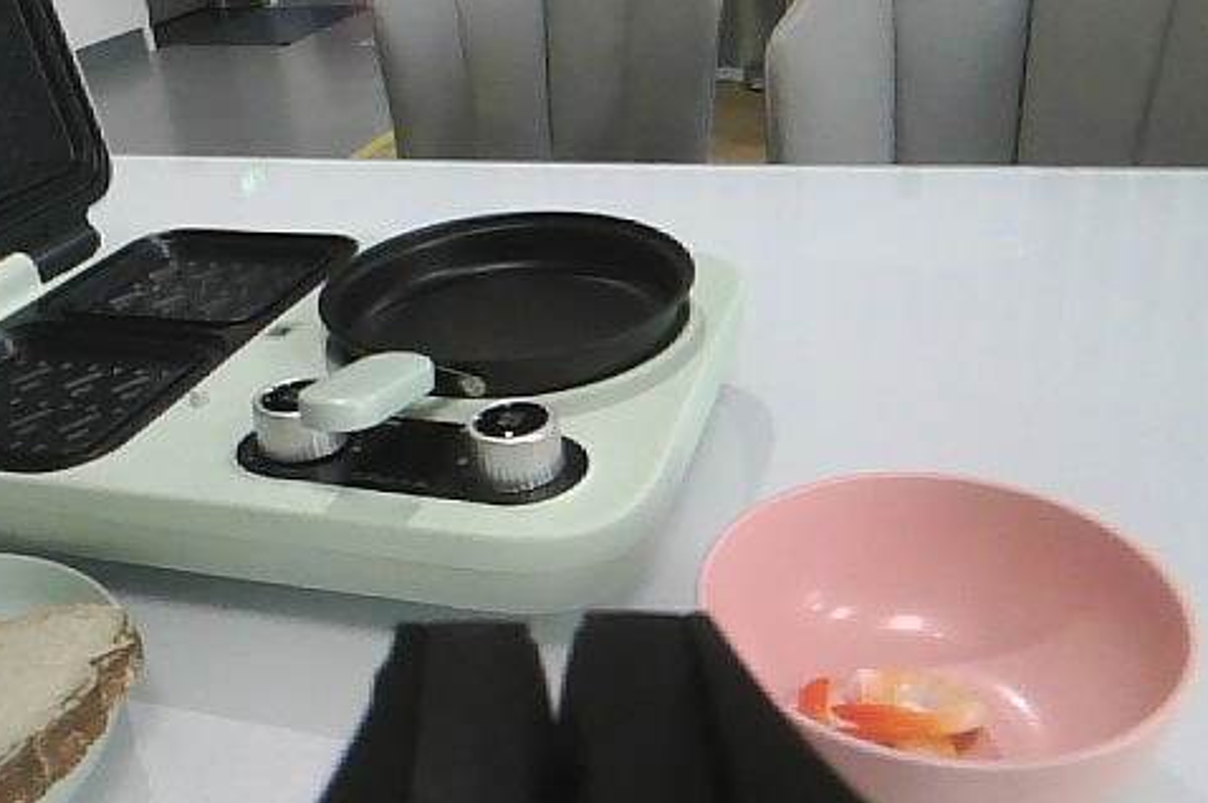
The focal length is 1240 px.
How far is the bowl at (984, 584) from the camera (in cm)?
37.0
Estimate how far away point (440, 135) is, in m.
1.773
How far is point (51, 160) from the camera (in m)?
0.666
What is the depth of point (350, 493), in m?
0.429
